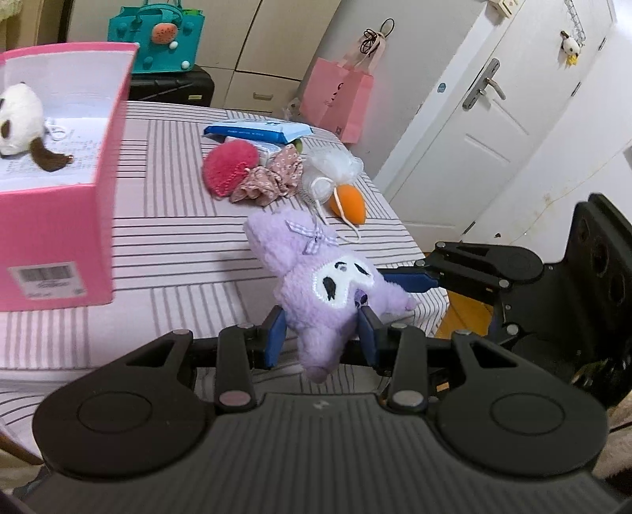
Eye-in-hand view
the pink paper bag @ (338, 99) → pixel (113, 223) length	96.0 centimeters
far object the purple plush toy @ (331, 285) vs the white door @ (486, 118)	The white door
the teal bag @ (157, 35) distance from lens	59.1 centimeters
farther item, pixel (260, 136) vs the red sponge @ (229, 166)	Pixel (260, 136)
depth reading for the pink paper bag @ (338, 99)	98.8 centimeters
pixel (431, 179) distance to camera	111.3 centimeters
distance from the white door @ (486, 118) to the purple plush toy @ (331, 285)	112.0 centimeters
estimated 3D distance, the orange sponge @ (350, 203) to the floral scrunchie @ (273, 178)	9.7 centimeters
